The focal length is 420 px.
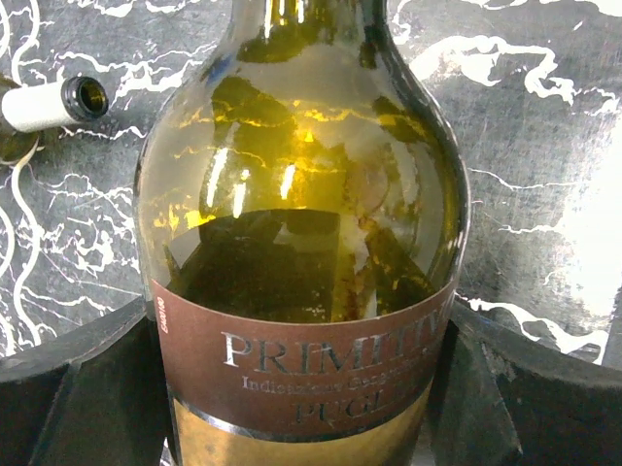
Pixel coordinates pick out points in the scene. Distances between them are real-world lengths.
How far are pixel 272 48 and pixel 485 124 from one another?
16.6 centimetres

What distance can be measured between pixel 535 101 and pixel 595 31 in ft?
0.122

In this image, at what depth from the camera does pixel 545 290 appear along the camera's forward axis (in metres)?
0.197

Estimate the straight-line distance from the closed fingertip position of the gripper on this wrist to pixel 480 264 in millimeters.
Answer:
107

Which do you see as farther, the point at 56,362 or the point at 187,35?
the point at 187,35

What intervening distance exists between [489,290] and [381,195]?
6.37 inches

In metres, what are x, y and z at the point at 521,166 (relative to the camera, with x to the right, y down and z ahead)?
(0.100, -0.032, 0.201)

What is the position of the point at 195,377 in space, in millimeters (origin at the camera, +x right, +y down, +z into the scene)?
(-22, 27, 78)

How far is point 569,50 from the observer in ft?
0.634

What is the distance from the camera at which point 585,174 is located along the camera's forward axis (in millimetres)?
191

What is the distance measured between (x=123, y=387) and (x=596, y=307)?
19.5cm

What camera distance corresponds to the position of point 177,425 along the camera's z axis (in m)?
0.095

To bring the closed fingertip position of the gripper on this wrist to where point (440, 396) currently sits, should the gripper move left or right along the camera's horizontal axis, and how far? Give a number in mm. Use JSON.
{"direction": "right", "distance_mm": 40}

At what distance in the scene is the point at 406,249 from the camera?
7.1 centimetres

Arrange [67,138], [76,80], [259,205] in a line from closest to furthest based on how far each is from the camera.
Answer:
[259,205] → [76,80] → [67,138]

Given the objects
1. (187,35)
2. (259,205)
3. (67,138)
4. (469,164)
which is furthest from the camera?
(67,138)

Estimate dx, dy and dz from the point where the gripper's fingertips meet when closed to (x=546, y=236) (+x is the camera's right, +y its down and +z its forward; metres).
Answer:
(0.115, -0.018, 0.048)

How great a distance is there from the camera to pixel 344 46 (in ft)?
0.230

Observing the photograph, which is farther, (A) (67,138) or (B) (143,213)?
(A) (67,138)

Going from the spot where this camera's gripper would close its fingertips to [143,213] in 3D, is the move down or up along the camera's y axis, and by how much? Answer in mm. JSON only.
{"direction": "up", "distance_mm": 23}

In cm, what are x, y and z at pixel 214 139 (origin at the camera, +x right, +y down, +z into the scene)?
(-1.6, -1.6, 7.0)

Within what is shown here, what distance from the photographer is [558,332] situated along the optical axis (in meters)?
0.194

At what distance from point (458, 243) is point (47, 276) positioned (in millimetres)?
363

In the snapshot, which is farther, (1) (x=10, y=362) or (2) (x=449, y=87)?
(2) (x=449, y=87)

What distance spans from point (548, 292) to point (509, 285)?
1.7 centimetres

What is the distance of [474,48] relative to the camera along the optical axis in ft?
0.688

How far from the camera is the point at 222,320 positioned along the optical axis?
7.0 cm
